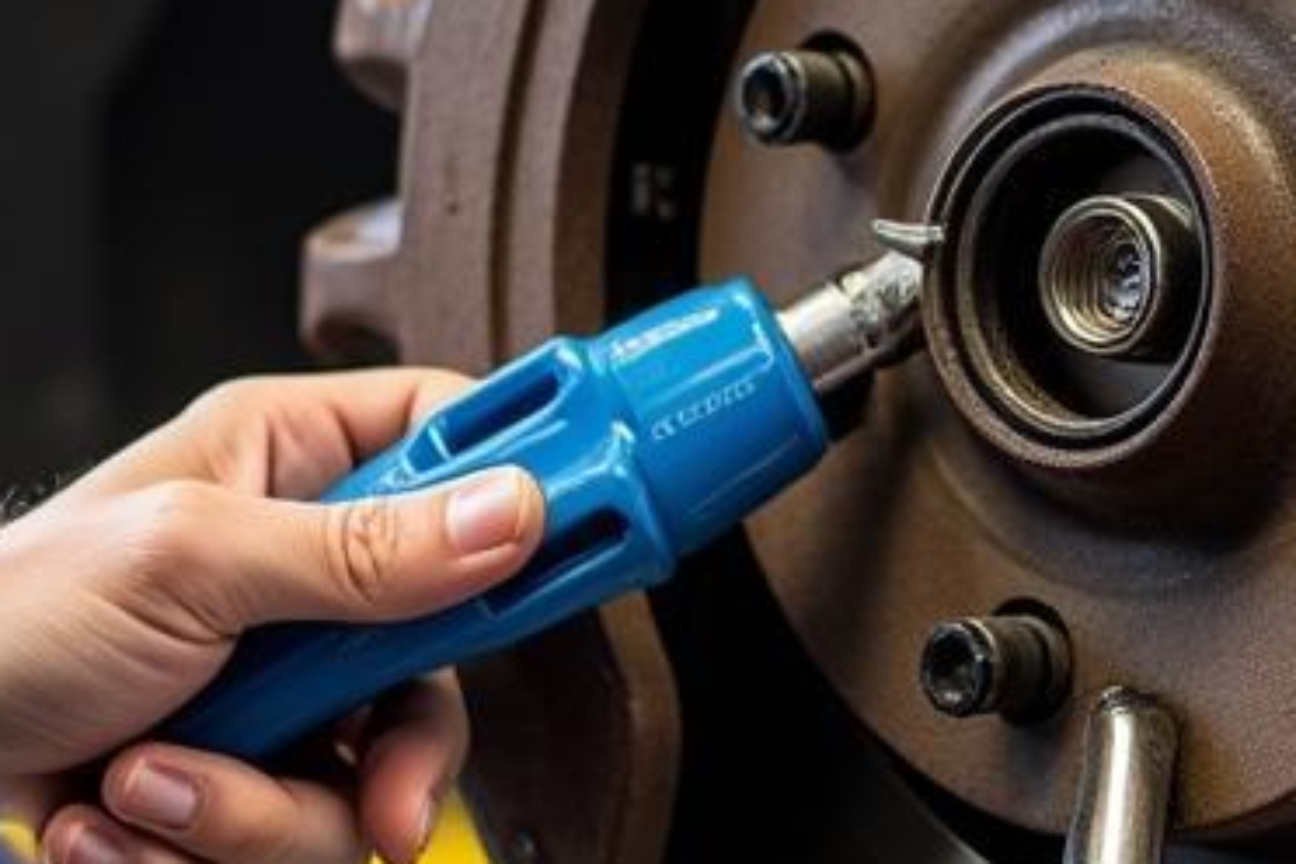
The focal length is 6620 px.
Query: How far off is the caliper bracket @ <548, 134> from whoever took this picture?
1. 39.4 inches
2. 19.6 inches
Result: 1.
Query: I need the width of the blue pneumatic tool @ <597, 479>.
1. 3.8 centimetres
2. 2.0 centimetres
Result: 1.
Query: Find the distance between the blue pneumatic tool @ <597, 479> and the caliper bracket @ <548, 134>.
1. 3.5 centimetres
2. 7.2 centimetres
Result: 2.
